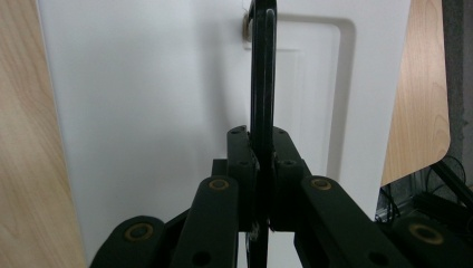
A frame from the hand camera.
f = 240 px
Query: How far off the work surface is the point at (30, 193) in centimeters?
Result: 0.0 cm
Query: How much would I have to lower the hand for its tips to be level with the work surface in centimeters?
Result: 12.2 cm
